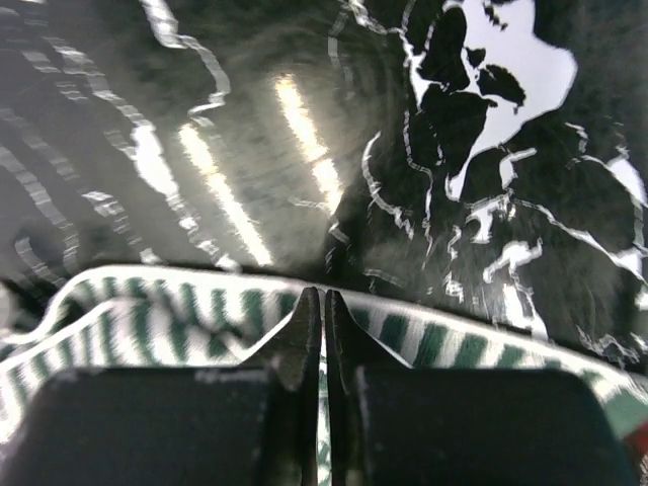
The spot at x=443, y=342 has a depth from the camera of 16.7cm.
From the camera's viewpoint, the farther of the spot at x=573, y=92 and the spot at x=193, y=279 is the spot at x=193, y=279.
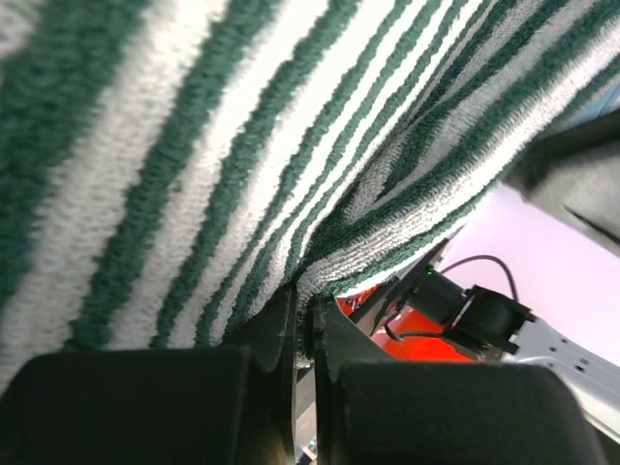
The spot at x=297, y=64 has a depth from the camera of 8.4cm.
From the camera's viewpoint, the farther of the spot at x=290, y=24 and the spot at x=566, y=144 is the spot at x=566, y=144.
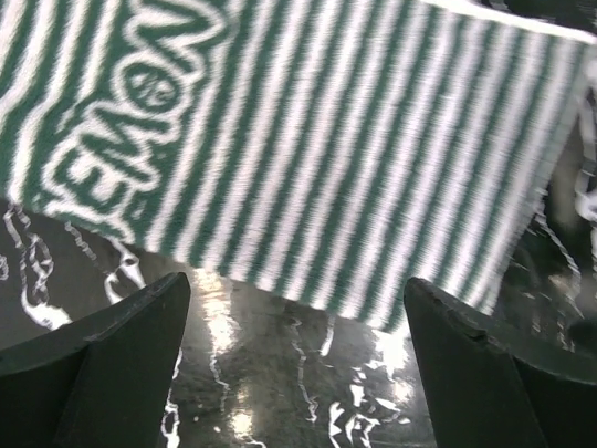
The spot at x=304, y=94 has a depth from the camera of 24.7cm.
From the camera's viewpoint, the farther of the spot at x=543, y=371 and the spot at x=442, y=191 is the spot at x=442, y=191.
